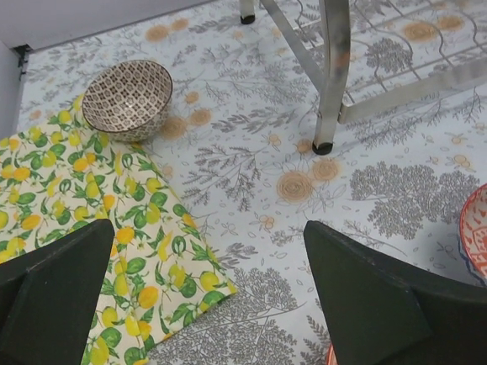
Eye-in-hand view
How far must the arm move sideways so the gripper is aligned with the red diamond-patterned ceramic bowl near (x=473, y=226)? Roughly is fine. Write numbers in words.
Right by ten inches.

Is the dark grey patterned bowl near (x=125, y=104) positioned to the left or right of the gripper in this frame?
Left.

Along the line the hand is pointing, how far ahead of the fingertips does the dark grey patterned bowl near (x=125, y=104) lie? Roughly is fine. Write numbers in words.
Twelve inches.

